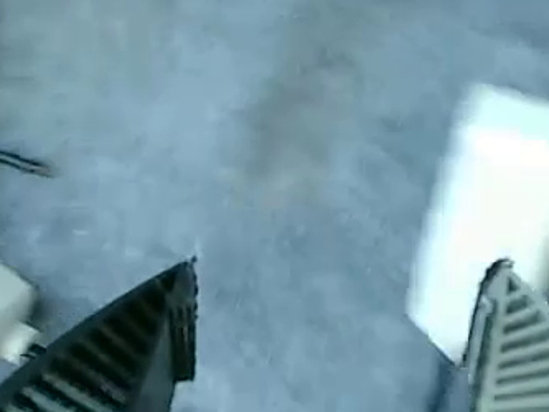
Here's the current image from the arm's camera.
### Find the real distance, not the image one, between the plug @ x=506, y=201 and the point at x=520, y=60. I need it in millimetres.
They're about 32 mm apart.

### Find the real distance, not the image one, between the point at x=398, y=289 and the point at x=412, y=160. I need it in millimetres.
They're about 34 mm apart.

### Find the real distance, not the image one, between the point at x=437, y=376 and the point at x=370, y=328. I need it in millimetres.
They're about 21 mm apart.

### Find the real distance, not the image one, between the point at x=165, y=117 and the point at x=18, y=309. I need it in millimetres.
They're about 71 mm apart.

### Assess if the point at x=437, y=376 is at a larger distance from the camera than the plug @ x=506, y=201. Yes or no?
yes

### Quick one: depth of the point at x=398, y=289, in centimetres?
Maybe 19.0 cm.

